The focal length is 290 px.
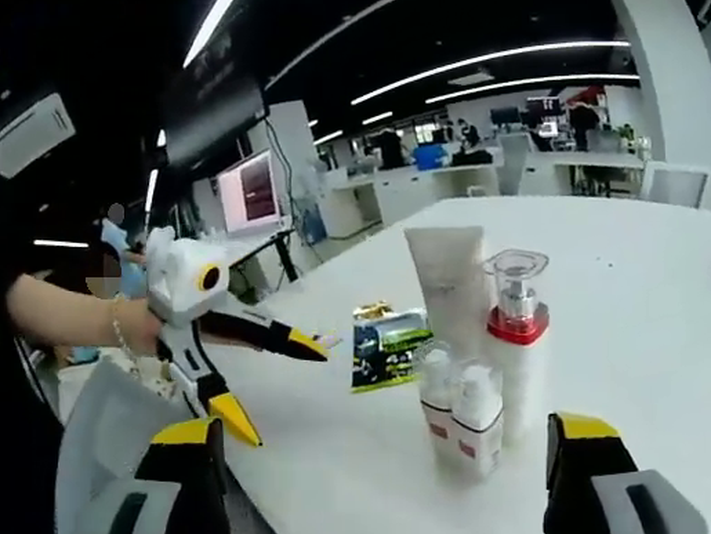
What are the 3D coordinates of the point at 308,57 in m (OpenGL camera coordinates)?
(-0.724, 2.920, -3.268)

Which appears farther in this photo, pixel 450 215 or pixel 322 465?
pixel 450 215

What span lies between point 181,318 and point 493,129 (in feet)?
18.92

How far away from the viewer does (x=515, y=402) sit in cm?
17.7

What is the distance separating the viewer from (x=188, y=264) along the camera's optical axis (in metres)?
0.22

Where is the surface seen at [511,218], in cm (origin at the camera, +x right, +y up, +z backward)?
(45.2, 15.1, -76.6)

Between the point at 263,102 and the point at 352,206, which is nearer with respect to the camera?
the point at 263,102

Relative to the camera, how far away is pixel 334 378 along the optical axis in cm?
37.0

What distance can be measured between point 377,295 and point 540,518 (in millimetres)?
466

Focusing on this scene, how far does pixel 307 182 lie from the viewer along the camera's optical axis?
13.316 ft

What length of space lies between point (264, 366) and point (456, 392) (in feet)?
1.21

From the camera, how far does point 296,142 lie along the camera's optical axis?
436.1cm

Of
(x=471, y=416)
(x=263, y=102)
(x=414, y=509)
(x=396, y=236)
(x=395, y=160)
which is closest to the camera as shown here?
(x=471, y=416)

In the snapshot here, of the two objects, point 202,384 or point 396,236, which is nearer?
point 202,384

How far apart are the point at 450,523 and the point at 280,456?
0.19 m

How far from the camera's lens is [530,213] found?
0.76m

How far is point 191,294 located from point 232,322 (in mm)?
64

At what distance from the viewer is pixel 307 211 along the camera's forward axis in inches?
163.29

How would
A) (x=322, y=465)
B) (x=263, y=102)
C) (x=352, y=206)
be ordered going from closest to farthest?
1. (x=322, y=465)
2. (x=263, y=102)
3. (x=352, y=206)

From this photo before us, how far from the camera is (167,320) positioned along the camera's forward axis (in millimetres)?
226

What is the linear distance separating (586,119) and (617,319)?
13.803 feet

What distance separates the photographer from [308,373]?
1.301 feet

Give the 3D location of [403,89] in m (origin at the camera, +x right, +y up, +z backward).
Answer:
(0.809, 3.368, -4.717)
